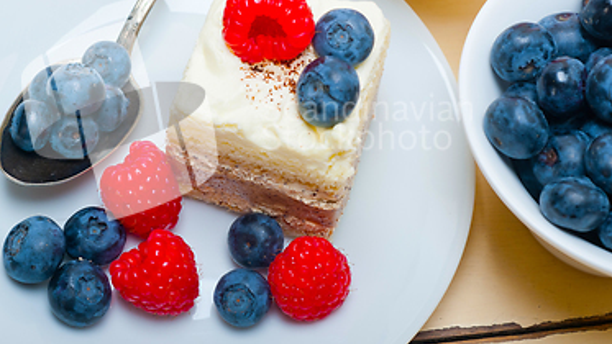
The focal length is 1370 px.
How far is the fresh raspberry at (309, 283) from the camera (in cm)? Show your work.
Edge pixels: (308, 235), (308, 321)
True size ≈ 2.3 cm
Size in the image = 321 − 235 = 86 px
Distance = focal length × true size / size in the image = 1370 × 2.3 / 86 = 36.6 cm
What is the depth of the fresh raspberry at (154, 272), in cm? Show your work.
Edge pixels: (109, 272), (197, 272)
True size ≈ 2.4 cm
Size in the image = 197 − 109 = 88 px
Distance = focal length × true size / size in the image = 1370 × 2.4 / 88 = 37.4 cm
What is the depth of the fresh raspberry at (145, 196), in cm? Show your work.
Edge pixels: (113, 164), (171, 228)
True size ≈ 2.4 cm
Size in the image = √((171 − 113)² + (228 − 164)²) = 86 px
Distance = focal length × true size / size in the image = 1370 × 2.4 / 86 = 38.2 cm
